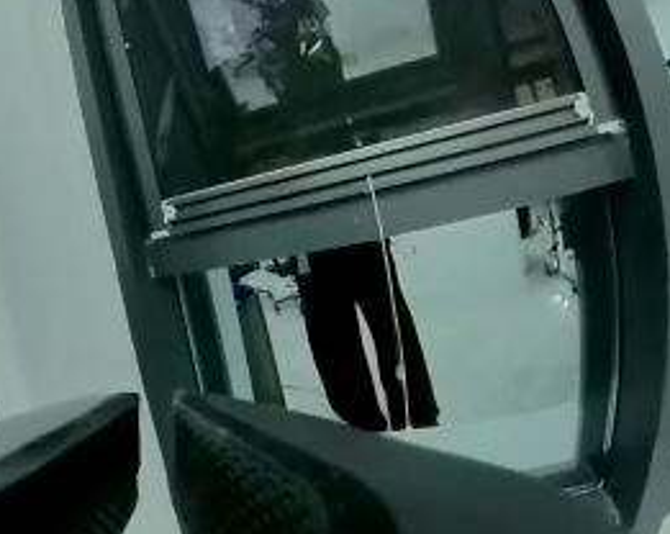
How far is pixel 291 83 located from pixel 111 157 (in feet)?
1.001

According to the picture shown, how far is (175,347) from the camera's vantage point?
0.648 meters

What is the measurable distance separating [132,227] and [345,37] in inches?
17.19

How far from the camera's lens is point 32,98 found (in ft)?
1.244

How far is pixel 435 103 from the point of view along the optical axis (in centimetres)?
53.4

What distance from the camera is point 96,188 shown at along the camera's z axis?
0.515m

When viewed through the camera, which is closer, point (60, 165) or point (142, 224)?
point (60, 165)

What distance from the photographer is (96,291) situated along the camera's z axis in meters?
0.490

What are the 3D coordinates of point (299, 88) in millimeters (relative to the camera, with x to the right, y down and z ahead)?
(-38, -254, 537)

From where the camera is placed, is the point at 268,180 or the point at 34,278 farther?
the point at 268,180

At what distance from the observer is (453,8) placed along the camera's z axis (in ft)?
1.649

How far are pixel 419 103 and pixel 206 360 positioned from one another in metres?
0.593

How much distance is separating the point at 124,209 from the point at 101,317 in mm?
178

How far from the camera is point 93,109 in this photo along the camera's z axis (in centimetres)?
49.4

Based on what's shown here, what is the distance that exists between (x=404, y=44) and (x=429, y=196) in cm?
20.8

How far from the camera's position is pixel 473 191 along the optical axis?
21.61 inches

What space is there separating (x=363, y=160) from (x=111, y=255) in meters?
0.407

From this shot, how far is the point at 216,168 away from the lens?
567 mm

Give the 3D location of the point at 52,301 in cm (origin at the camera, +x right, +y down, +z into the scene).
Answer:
(-34.1, 5.6, 39.7)

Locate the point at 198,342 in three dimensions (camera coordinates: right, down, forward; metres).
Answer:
(-0.254, 0.155, 0.733)

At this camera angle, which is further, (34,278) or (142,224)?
(142,224)
